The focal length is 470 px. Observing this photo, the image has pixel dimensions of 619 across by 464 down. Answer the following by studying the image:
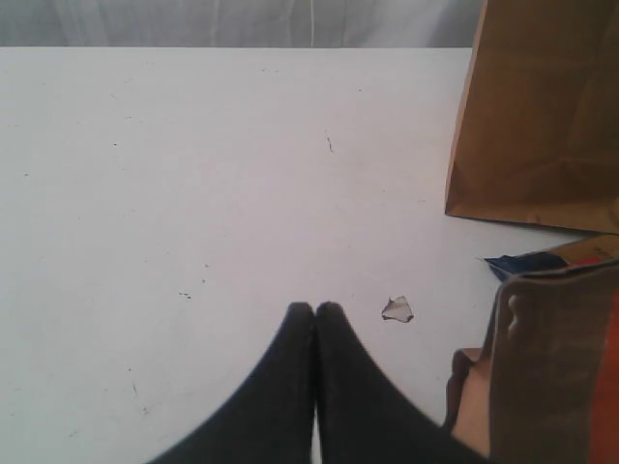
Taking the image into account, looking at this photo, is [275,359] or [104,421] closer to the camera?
[275,359]

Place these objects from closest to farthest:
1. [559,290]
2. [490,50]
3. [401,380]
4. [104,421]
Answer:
1. [559,290]
2. [104,421]
3. [401,380]
4. [490,50]

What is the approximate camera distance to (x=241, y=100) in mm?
556

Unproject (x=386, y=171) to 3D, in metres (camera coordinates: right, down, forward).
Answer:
(0.075, -0.038, 0.458)

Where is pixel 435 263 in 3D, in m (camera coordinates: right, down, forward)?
(0.097, 0.040, 0.363)

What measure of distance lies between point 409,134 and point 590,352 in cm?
39.5

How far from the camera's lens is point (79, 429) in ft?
0.818

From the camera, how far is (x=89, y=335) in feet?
0.964

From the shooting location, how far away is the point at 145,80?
578mm

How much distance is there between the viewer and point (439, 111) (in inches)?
22.14

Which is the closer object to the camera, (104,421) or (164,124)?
(104,421)

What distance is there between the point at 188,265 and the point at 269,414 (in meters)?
0.286

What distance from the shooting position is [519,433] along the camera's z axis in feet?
0.478

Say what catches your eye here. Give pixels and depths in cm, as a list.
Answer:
- pouch (557, 371): 14.2 cm

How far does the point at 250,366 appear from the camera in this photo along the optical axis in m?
0.284

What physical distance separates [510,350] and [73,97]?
1.748 ft

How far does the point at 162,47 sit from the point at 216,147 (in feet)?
0.913

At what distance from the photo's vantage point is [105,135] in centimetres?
47.6
